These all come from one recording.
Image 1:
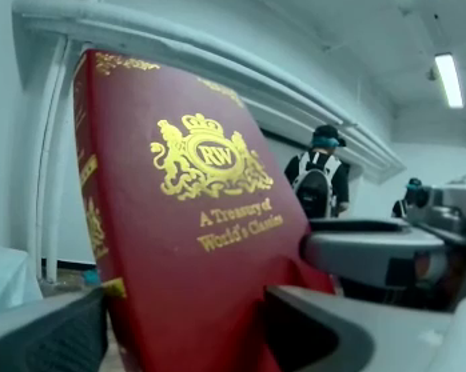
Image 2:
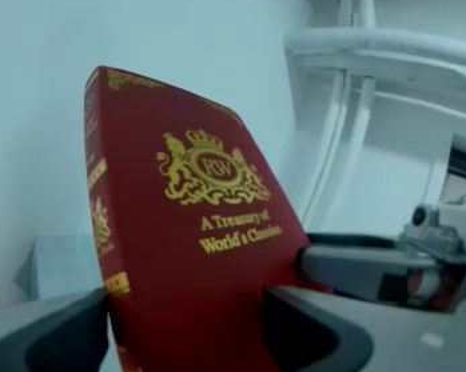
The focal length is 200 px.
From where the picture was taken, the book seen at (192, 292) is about 76 mm away.
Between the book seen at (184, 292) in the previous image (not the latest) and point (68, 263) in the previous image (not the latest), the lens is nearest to the book seen at (184, 292) in the previous image (not the latest).
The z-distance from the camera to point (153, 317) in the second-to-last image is 63 mm.
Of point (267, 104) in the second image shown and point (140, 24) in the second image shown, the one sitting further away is point (267, 104) in the second image shown.
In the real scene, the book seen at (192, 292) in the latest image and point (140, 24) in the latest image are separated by 793 mm, point to point.
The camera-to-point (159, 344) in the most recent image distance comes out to 58 mm.
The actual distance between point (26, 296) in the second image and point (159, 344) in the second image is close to 894 mm.
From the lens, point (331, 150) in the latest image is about 1348 mm away.
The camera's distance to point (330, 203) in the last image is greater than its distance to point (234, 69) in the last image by 384 mm.
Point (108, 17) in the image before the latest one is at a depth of 912 mm.
